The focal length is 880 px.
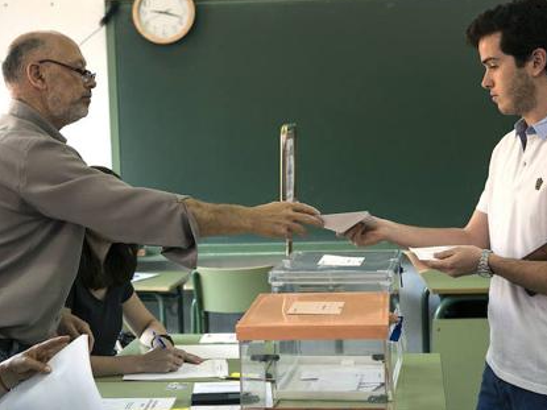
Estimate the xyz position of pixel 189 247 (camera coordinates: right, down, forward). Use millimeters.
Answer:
(-197, 98, 2049)

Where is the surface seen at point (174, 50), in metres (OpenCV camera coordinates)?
(-0.54, -0.84, 4.79)

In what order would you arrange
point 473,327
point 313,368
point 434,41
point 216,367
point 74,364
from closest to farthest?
point 74,364 < point 313,368 < point 216,367 < point 473,327 < point 434,41

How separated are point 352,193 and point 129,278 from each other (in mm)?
2283

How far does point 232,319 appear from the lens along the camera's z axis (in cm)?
492

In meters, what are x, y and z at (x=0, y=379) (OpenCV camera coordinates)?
(-0.58, 0.37, 1.84)

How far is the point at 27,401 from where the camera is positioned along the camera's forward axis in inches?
68.4

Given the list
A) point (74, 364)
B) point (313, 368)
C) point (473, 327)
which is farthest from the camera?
point (473, 327)

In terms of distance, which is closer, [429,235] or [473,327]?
[429,235]

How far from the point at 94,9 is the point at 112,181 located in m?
3.07

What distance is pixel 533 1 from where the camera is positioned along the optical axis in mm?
2122

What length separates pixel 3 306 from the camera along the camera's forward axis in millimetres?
2052

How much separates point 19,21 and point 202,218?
3.32 meters

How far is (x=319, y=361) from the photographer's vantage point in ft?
6.67

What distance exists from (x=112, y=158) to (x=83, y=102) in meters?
2.57

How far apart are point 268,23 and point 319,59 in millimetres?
341

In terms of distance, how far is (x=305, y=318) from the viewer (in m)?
1.67

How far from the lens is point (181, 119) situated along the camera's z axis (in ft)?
15.9

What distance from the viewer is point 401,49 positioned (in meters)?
4.74

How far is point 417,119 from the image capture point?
4.76 meters

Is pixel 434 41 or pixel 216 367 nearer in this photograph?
pixel 216 367

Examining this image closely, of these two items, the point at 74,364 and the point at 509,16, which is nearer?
the point at 74,364

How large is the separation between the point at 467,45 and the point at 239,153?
1338 millimetres
